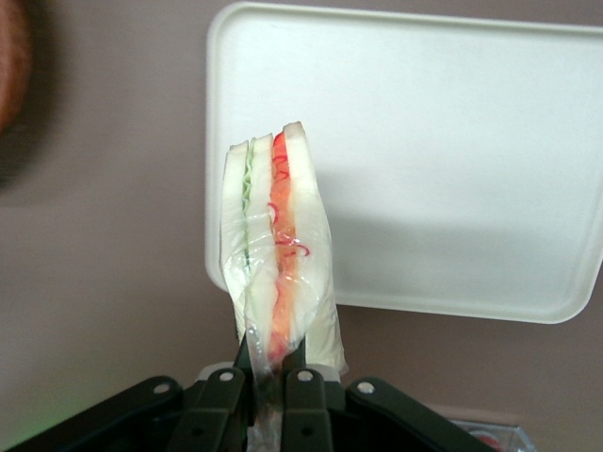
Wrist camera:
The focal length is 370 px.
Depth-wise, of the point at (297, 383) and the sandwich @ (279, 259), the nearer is the point at (297, 383).
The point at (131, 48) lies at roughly 13 in from the camera.
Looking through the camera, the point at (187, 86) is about 13 in away.
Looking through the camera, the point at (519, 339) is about 15 in away.
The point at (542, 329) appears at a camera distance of 15 in.
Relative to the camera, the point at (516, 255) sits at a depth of 14 in.
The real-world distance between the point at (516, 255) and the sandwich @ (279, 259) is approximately 12 in.
